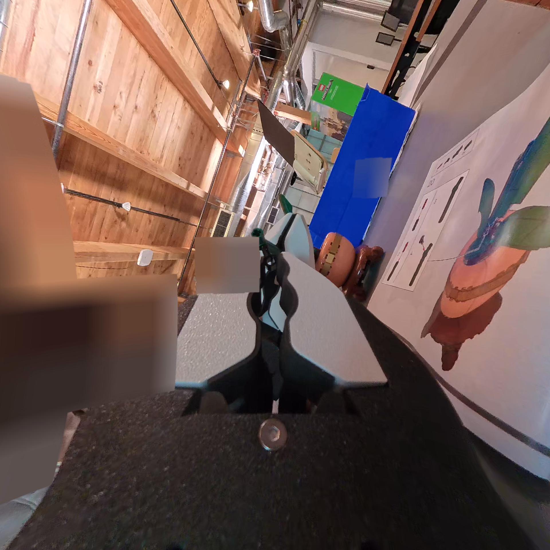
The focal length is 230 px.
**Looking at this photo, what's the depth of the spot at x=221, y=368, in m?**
0.067 meters

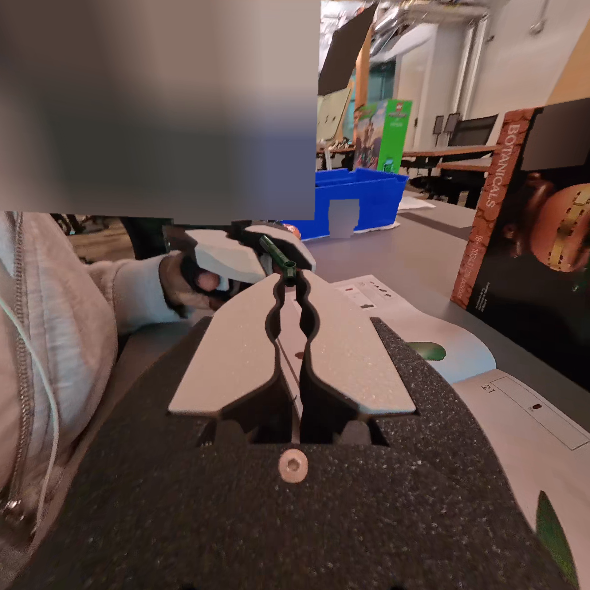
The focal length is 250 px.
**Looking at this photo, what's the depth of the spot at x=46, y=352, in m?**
0.173 meters

